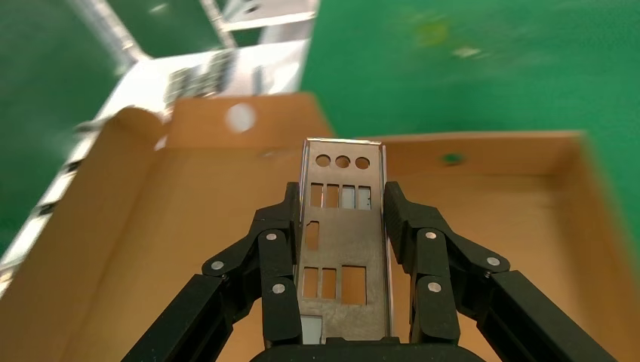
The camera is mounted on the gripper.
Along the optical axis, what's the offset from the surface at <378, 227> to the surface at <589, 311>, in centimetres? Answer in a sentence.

The camera's distance to the surface at <589, 311> is greater than its distance to the surface at <378, 227> by 6 cm.

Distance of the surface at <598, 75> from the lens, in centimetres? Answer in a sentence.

The distance from the camera to the surface at <598, 75> is 31 cm.

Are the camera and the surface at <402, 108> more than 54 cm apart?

no

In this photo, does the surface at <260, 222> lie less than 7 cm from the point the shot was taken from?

no

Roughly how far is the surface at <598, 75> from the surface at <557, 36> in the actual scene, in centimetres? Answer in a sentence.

Taking depth into account, the surface at <598, 75> and the surface at <557, 36> are 7 cm apart.

